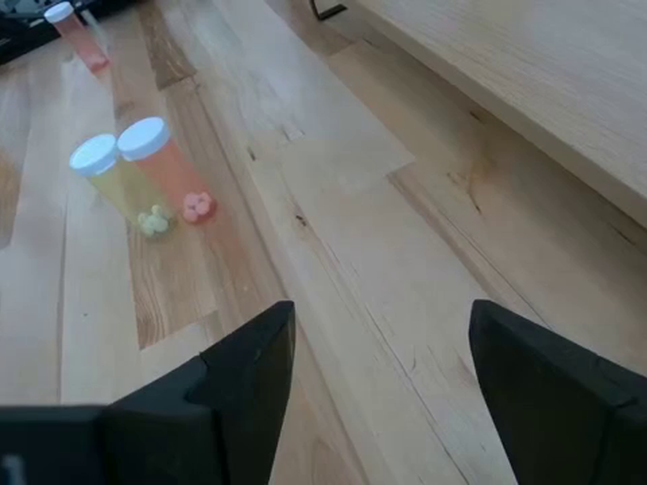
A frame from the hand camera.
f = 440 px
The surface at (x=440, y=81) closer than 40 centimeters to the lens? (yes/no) yes
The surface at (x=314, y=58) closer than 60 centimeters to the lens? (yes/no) yes
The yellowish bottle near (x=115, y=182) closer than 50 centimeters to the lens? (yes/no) yes
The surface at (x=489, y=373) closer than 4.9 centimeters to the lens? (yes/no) no
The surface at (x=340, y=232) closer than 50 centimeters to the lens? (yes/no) yes
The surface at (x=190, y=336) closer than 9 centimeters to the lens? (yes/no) no
